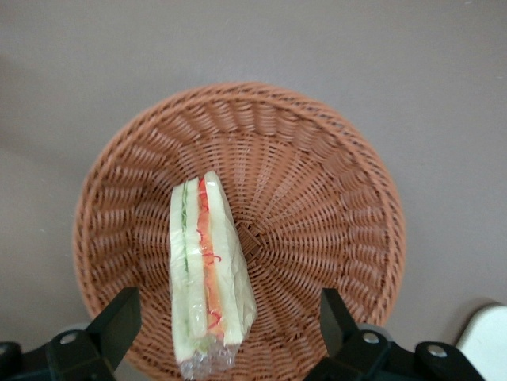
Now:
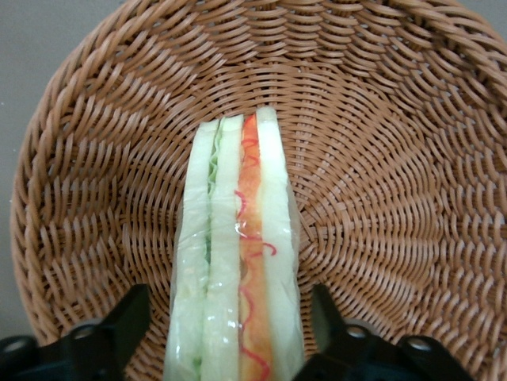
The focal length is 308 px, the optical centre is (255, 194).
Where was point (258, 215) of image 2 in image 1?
[210, 241]
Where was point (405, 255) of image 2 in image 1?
[323, 243]
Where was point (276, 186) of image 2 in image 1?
[218, 222]
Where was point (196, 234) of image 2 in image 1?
[179, 257]
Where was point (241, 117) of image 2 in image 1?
[197, 179]
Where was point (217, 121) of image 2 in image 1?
[183, 185]
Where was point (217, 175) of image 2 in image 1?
[186, 221]
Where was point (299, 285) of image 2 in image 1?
[259, 274]
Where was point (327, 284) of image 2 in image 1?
[276, 270]
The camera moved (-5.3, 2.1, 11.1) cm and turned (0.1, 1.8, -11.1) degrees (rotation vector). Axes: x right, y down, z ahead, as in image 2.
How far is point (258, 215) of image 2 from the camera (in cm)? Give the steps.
In image 1: (210, 241)
Lens distortion: small
Without the rotation = (210, 241) rotated by (-0.1, -1.8, 11.1) degrees = (192, 231)
Parallax in x = 192 - 258 = -66 px
Pixels from centre = 192 - 255 = -63 px
Depth = (focal length · move right - pixels from centre · move ahead) / parallax = (308 · (-5.3) - (-63) · 11.1) / (-66) = (-1632.4 - (-699.3)) / (-66) = -933.1 / (-66) = 14.1 cm
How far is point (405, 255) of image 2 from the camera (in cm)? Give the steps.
In image 1: (323, 243)
Lens distortion: small
Without the rotation = (323, 243) rotated by (-0.1, -1.8, 11.1) degrees = (302, 254)
Parallax in x = 302 - 405 = -103 px
Pixels from centre = 302 - 255 = 47 px
Depth = (focal length · move right - pixels from centre · move ahead) / parallax = (308 · (-5.3) - 47 · 11.1) / (-103) = (-1632.4 - 521.7) / (-103) = -2154.1 / (-103) = 20.9 cm
